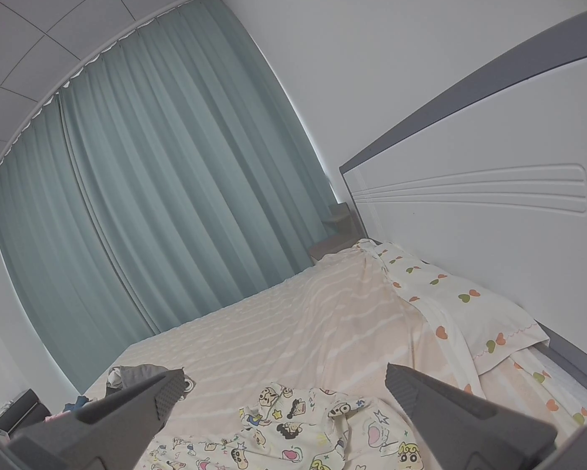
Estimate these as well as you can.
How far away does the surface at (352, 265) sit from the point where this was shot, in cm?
Its depth is about 75.3 centimetres.
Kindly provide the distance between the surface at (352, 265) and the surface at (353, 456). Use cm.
My estimate is 59.2 centimetres.
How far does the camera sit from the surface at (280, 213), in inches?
62.3 inches.
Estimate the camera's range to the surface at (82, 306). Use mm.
About 1327 millimetres from the camera.
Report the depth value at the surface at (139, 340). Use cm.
I'd estimate 142.5 centimetres.
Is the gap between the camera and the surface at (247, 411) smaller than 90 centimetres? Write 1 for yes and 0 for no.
1
